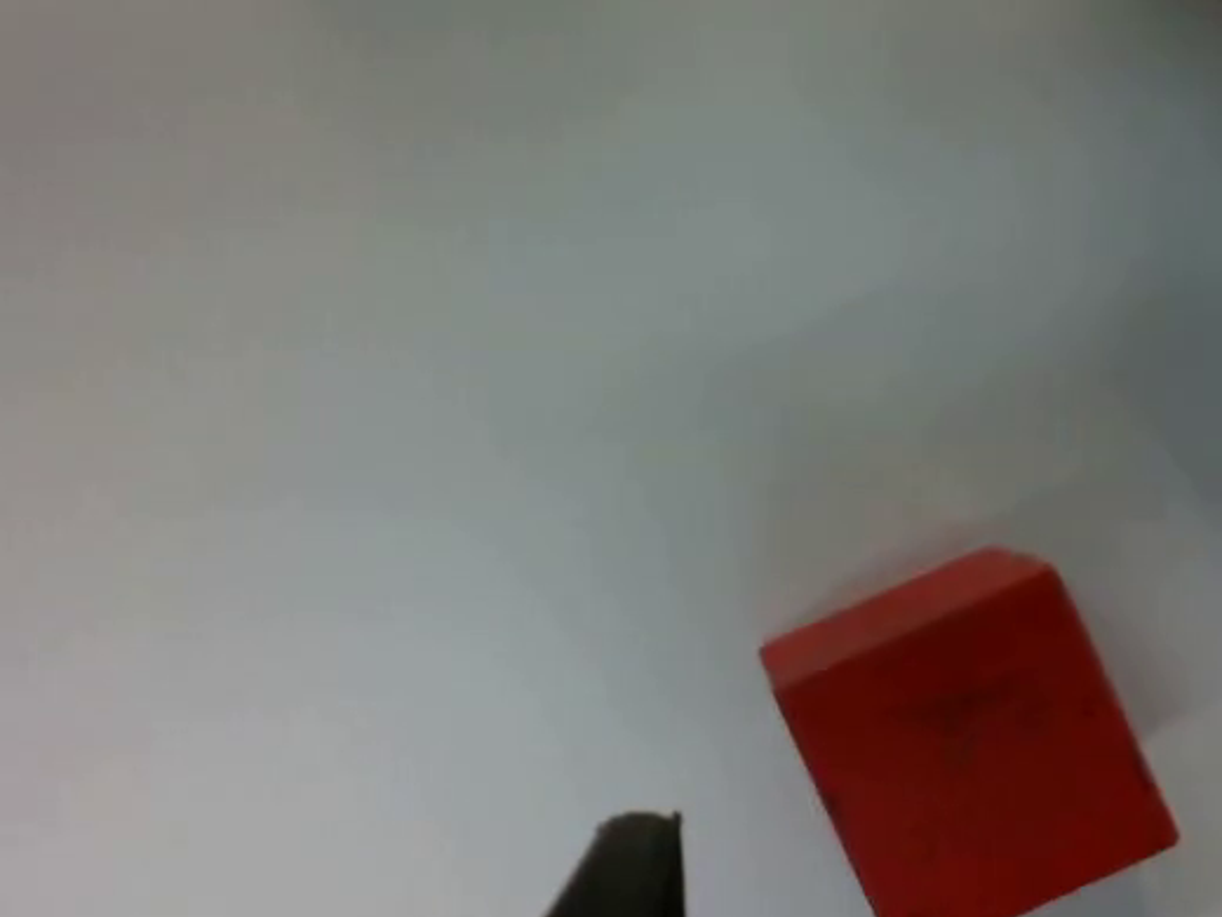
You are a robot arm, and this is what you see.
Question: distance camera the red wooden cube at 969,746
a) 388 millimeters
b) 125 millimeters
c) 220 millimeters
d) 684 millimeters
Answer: c

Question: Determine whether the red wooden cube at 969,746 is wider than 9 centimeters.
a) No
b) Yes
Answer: a

